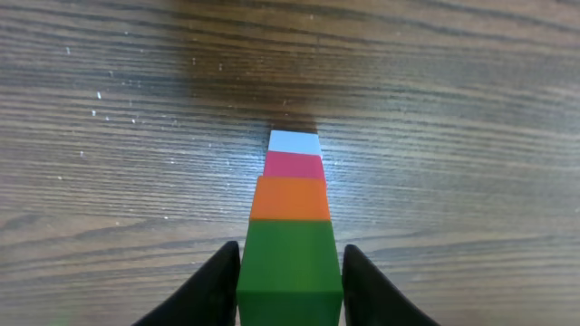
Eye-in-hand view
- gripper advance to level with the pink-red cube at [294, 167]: 33 mm
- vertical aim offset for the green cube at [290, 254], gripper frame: up 14 mm
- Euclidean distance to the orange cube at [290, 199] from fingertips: 19 mm
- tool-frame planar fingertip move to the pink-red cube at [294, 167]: right 2 mm, up 17 mm
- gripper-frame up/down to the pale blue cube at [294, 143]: up 14 mm
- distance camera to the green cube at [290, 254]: 81 mm
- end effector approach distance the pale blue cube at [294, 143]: 62 mm
